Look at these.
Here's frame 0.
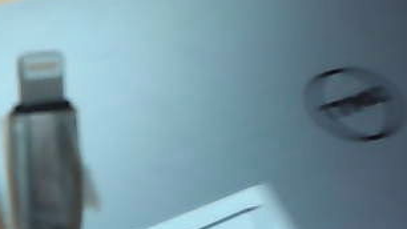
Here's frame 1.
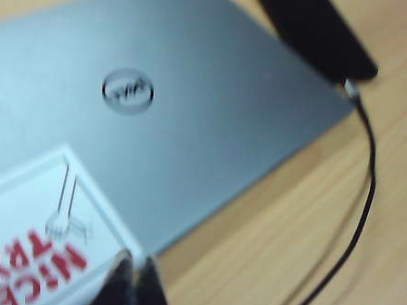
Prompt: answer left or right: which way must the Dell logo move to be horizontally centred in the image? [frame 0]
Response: left

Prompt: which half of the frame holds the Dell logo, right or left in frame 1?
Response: left

